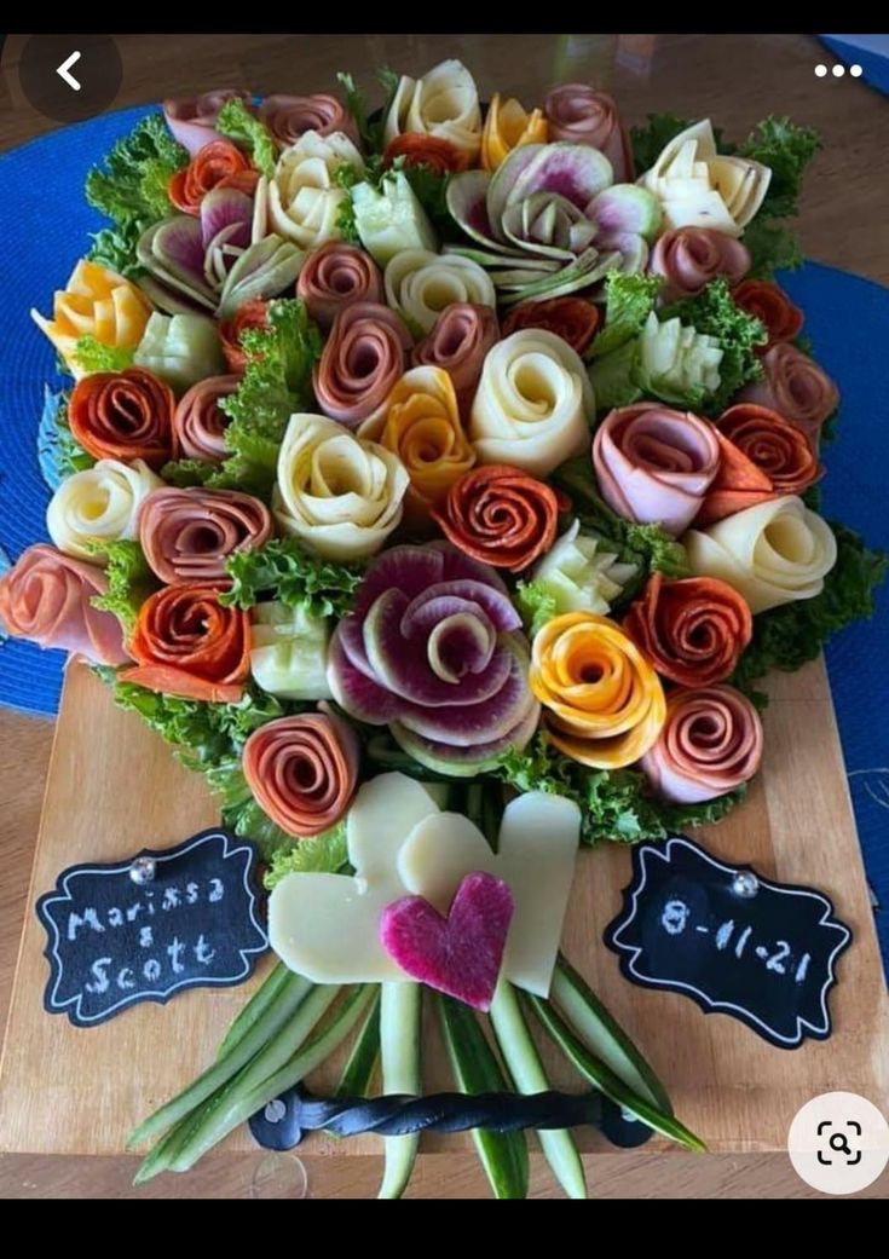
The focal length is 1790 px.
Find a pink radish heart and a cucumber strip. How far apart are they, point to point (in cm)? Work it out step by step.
Pink radish heart: at (452, 940), depth ≈ 66.1 cm
Cucumber strip: at (399, 1074), depth ≈ 66.8 cm
Offset in the image plane ≈ 5.5 cm
Depth offset = 66.8 - 66.1 = 0.7 cm
Straight-line distance = √(offset in the image plane² + depth offset²) = √(5.5² + 0.7²) = 5.5 cm
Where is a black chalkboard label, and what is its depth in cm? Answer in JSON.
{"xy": [731, 940], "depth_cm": 70.5}
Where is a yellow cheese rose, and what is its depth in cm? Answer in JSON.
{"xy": [423, 437], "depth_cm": 73.1}
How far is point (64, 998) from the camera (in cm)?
69.6
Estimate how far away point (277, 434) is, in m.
0.722
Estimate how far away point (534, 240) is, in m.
0.806
